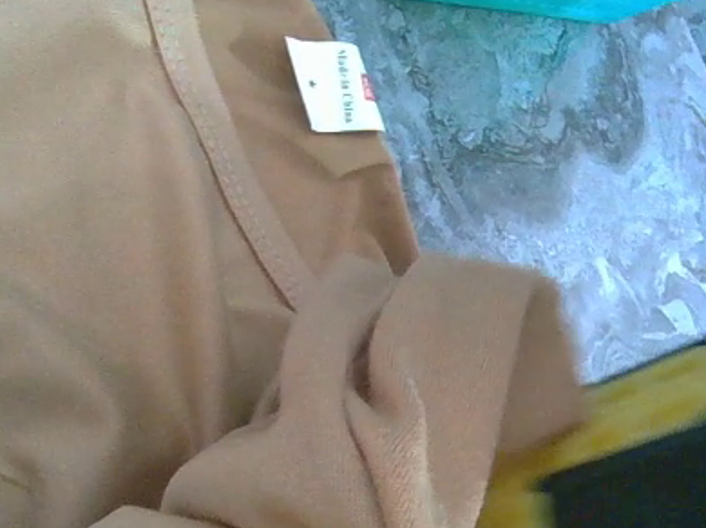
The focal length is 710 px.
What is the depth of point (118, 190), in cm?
16.3
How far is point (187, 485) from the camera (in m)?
0.110
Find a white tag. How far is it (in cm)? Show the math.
Pixel: (335, 84)
Opposite edges: (321, 41), (348, 131)
Size in the image = √((348 − 321)² + (131 − 41)²) = 94 px
True size ≈ 2.7 cm
Distance = focal length × true size ÷ size in the image = 710 × 2.7 ÷ 94 = 20.4 cm
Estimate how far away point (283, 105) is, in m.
0.206
